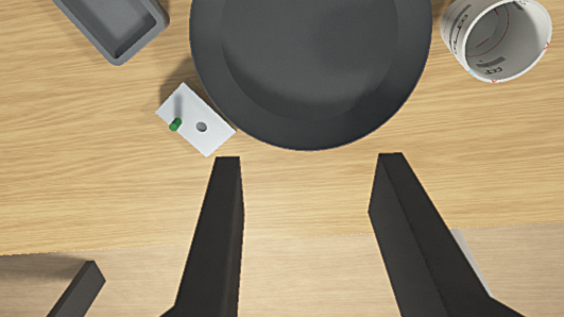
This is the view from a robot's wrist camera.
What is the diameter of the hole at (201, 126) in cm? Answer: 1.0 cm
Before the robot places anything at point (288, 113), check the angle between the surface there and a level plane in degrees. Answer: 2°
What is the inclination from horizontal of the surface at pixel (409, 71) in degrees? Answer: 51°
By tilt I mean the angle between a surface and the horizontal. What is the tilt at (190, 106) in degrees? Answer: 0°
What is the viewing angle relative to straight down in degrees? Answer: 31°
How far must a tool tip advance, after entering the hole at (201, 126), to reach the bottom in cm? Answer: 0.5 cm
